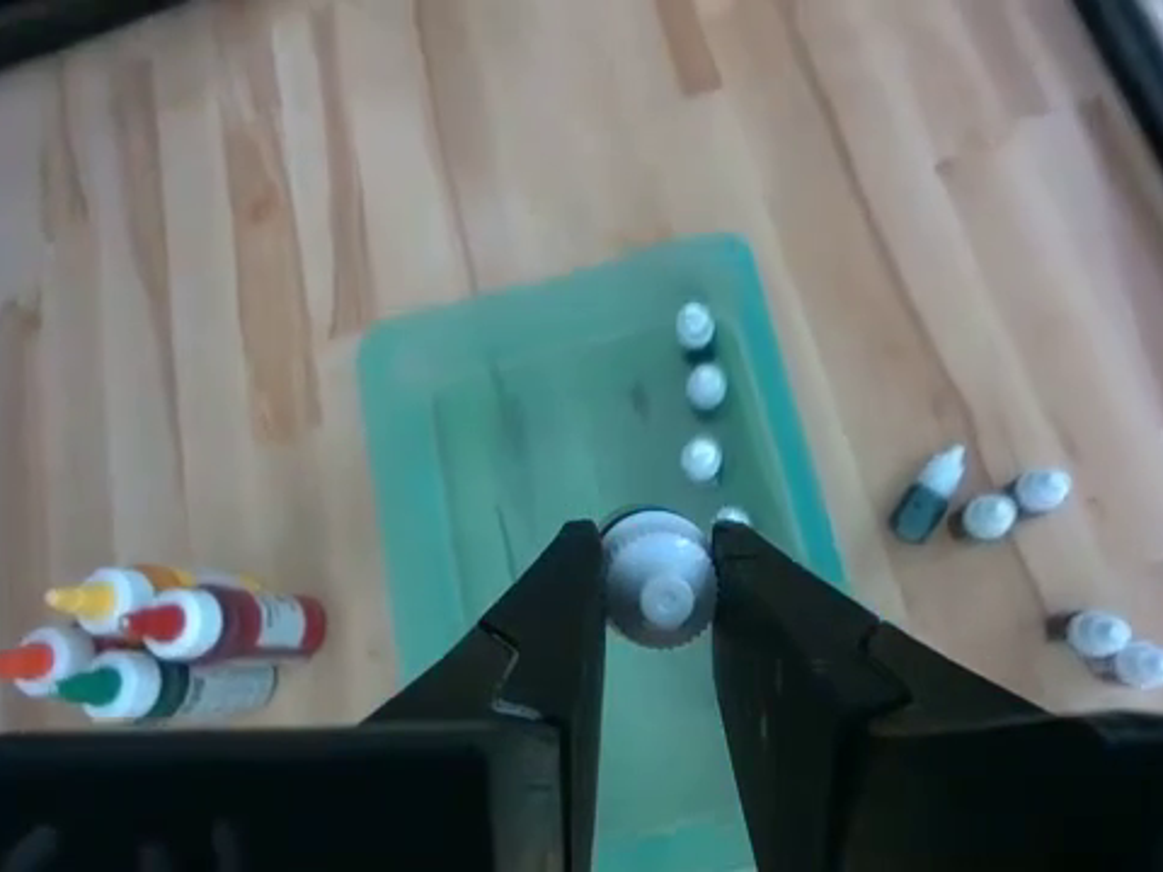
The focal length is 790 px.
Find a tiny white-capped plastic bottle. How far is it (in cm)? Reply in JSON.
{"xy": [660, 577], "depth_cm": 9.4}
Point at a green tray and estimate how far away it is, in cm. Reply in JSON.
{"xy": [531, 420], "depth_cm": 41.3}
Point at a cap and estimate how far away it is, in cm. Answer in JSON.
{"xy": [708, 379], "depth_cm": 36.0}
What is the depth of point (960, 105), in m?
0.414
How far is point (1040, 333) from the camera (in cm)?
37.5
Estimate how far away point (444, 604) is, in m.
0.396
